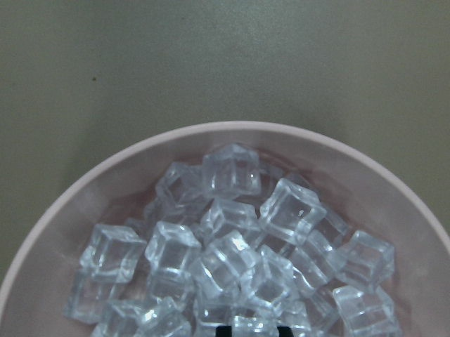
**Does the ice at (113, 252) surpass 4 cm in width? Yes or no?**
No.

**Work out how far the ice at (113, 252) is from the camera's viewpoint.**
Roughly 166 mm.

